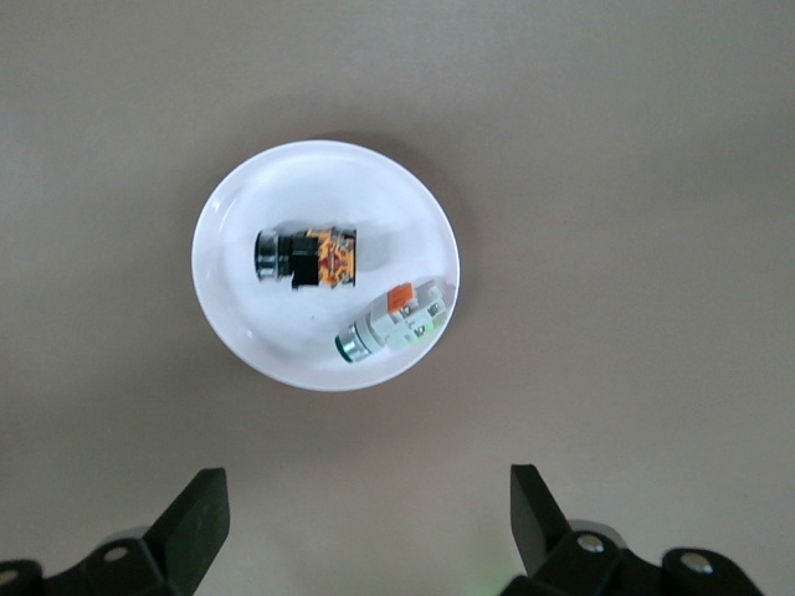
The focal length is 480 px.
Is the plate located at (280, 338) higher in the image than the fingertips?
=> yes
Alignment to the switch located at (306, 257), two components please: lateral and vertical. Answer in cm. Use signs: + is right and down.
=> -4.9, -6.9
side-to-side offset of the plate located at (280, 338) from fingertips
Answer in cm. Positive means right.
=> -7.9
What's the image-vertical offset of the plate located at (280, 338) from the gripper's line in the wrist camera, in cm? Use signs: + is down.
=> -0.7
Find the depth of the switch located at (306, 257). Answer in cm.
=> 31.5
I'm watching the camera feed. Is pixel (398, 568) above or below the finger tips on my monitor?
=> below
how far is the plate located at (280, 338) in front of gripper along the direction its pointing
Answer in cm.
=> 20.7
